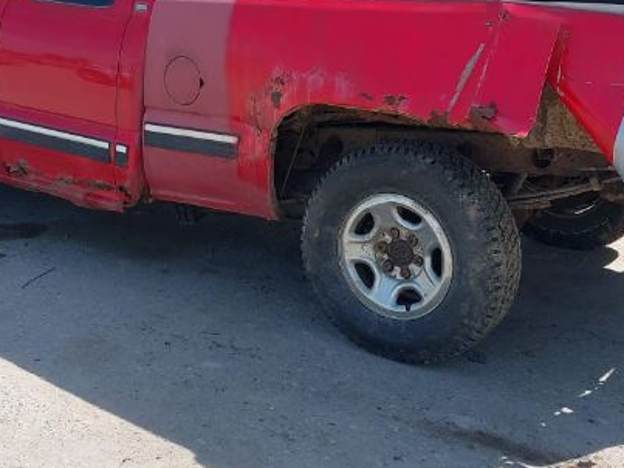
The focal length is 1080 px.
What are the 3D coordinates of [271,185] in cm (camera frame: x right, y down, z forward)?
(-17, -21, 456)

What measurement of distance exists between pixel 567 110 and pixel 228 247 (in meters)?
2.41

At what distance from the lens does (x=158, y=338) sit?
450 centimetres

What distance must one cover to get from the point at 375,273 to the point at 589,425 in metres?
0.99

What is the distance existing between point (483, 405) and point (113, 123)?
205cm

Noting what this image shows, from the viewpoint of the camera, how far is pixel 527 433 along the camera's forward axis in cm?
386

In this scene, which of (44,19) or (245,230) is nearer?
(44,19)

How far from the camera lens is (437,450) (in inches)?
146

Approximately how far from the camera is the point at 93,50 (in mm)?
4817

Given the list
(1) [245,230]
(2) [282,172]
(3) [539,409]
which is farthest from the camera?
(1) [245,230]

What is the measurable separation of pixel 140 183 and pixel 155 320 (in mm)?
647

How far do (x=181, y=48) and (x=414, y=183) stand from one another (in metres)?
1.20

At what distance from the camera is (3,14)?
16.9 ft

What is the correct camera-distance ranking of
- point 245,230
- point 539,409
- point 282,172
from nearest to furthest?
point 539,409, point 282,172, point 245,230

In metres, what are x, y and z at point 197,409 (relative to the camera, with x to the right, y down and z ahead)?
(-0.41, 0.62, 3.90)

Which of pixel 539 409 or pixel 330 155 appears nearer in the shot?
pixel 539 409

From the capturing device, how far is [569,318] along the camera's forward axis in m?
4.91

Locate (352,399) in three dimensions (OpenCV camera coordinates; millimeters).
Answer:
(146, 601, 4033)

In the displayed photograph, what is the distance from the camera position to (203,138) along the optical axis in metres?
4.60

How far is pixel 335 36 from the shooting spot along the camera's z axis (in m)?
4.08

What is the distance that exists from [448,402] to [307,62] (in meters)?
1.39

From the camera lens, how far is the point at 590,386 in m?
4.26

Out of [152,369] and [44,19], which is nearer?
[152,369]
